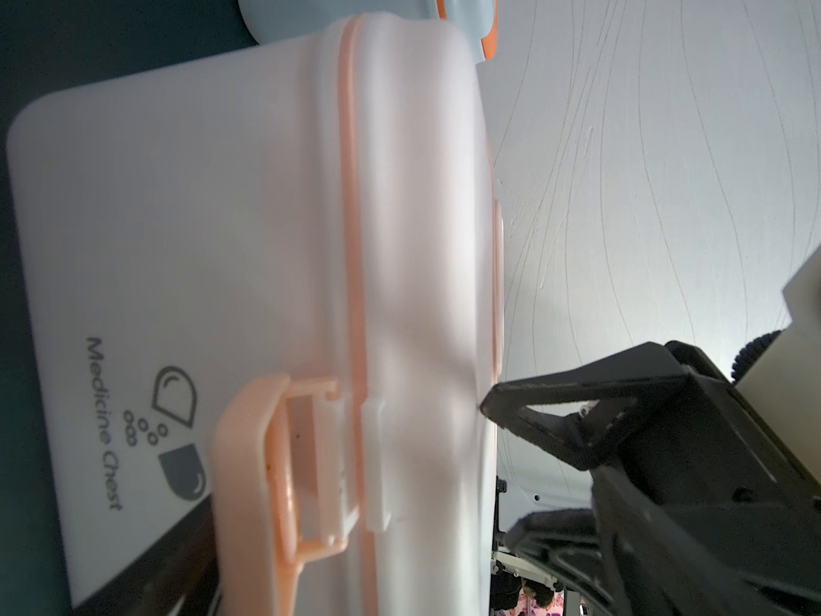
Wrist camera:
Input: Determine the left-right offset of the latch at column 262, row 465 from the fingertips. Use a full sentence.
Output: The TCP must translate sideways to align with the latch at column 262, row 465, by 30 mm to the left.
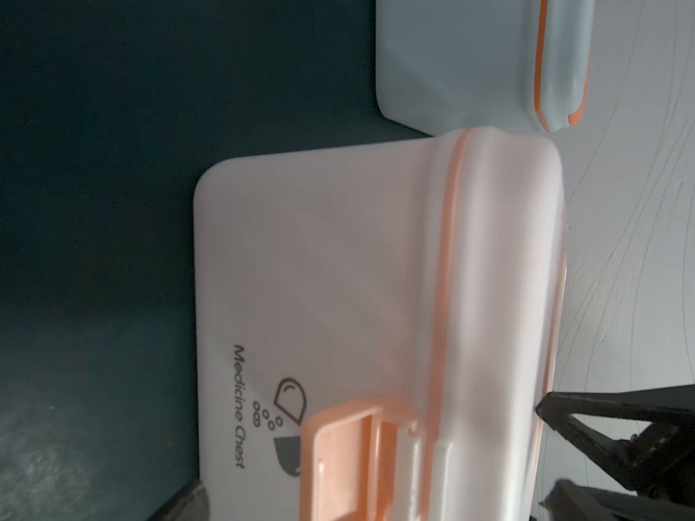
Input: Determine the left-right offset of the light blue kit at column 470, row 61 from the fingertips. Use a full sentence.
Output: The TCP must translate sideways to align with the light blue kit at column 470, row 61, by 64 mm to the right.
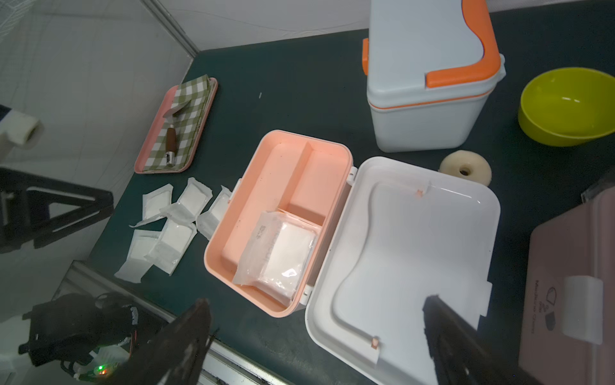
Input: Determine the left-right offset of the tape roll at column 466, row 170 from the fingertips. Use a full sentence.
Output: The TCP must translate sideways to align with the tape roll at column 466, row 170, by 241 mm to the right.
